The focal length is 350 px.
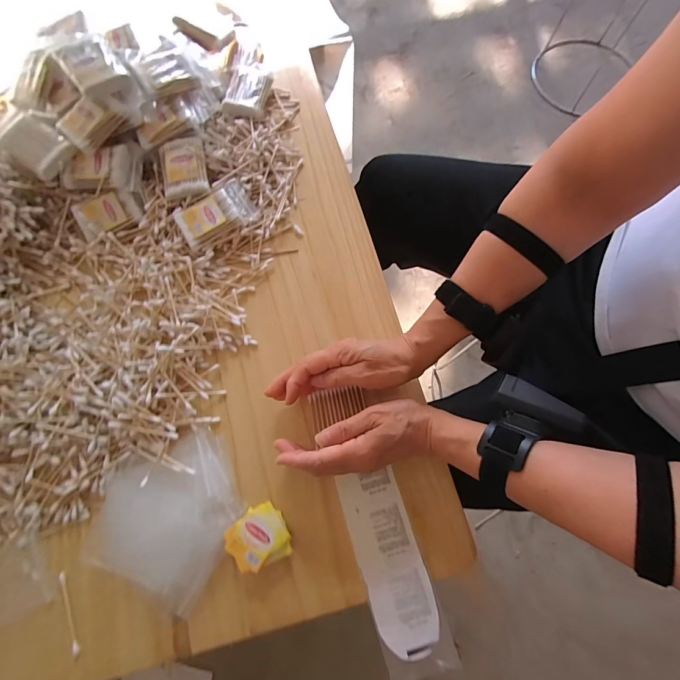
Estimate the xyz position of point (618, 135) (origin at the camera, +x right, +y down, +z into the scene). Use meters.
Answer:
(0.182, -0.133, 0.229)

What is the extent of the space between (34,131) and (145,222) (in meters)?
0.16

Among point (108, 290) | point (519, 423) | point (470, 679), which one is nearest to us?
point (519, 423)

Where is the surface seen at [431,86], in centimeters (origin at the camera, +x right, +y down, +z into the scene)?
(29.3, -80.9, 111.6)

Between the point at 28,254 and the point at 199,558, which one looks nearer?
the point at 199,558

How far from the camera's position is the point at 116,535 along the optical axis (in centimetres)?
33.9

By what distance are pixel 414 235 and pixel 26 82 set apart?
542 millimetres

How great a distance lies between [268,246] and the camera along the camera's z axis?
1.451 ft

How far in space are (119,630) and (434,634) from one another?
0.29 m

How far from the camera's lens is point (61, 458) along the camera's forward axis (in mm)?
354

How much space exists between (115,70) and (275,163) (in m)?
0.20

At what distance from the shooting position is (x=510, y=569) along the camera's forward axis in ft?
2.53

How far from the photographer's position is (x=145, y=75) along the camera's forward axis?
413 mm

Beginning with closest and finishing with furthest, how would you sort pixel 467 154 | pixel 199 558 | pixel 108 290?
pixel 199 558 → pixel 108 290 → pixel 467 154

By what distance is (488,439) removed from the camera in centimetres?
28.6

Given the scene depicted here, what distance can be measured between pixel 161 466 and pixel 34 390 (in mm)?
155

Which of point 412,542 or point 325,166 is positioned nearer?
point 412,542

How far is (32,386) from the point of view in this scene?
36.3 centimetres

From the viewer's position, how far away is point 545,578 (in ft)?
2.51

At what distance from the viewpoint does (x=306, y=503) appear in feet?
1.26

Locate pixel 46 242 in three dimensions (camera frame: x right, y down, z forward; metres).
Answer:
(-0.356, -0.119, 0.425)

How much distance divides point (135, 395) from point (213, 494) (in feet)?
0.44

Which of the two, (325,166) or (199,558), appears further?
(325,166)
